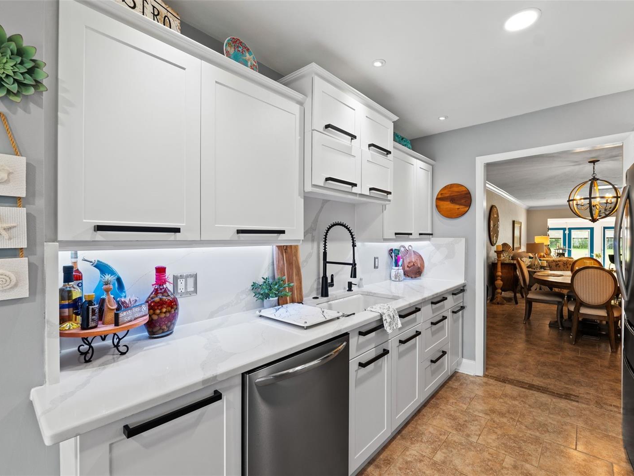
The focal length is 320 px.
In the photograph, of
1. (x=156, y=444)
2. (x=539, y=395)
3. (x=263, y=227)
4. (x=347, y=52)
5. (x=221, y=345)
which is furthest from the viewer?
(x=539, y=395)

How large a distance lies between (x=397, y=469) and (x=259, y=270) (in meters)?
1.47

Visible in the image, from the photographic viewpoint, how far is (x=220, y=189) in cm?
151

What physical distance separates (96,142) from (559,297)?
19.8 feet

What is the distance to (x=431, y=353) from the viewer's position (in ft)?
8.60

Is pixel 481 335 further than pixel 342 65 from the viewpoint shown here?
Yes

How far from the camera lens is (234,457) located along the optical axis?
48.5 inches

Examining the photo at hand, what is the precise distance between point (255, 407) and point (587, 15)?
2.53 meters

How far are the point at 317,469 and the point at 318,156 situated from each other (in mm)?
1651

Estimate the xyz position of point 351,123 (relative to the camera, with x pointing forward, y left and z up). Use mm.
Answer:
(2226, -246, 799)

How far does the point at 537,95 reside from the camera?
2580mm

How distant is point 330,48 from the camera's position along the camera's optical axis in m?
2.01

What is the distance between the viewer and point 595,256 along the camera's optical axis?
10.0 metres

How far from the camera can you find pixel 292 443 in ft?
4.57

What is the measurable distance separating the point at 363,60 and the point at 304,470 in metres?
2.37

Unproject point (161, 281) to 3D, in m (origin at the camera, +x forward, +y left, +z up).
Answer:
(1.53, 0.73, -0.21)

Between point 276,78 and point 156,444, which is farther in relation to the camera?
point 276,78

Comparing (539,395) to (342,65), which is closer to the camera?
(342,65)

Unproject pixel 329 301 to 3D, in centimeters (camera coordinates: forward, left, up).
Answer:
(241, -10, -48)

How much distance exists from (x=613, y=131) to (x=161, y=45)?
10.7 ft

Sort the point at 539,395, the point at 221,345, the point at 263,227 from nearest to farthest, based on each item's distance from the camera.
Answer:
the point at 221,345 → the point at 263,227 → the point at 539,395

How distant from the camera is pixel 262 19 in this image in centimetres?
176

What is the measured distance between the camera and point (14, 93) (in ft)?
3.37
